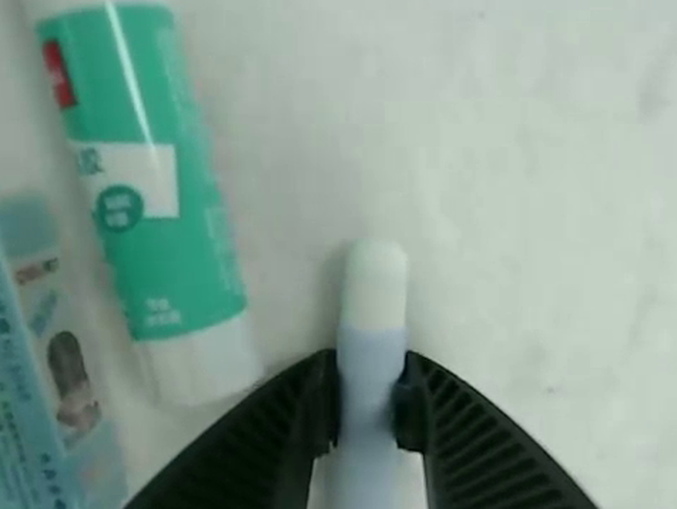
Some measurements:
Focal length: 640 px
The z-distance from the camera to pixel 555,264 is 5.9 inches.
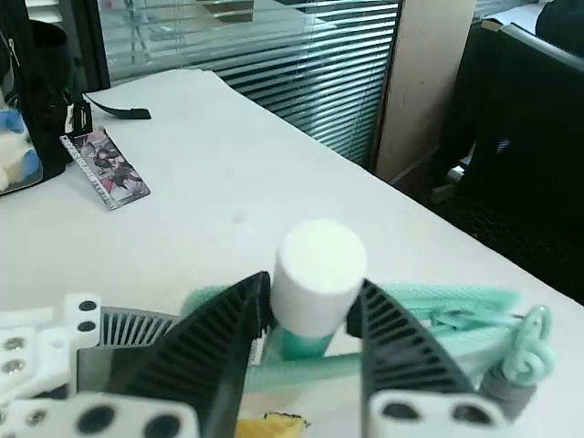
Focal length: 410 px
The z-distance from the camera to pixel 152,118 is 23.3 inches.
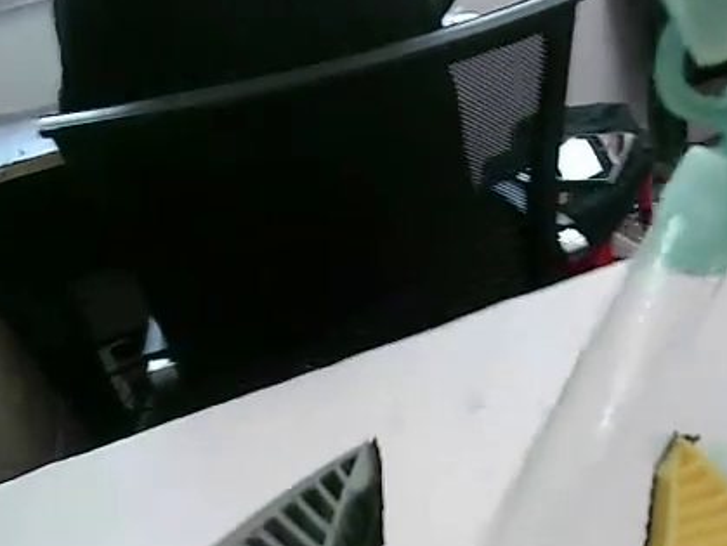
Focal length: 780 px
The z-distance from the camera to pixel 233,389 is 31.8 inches.
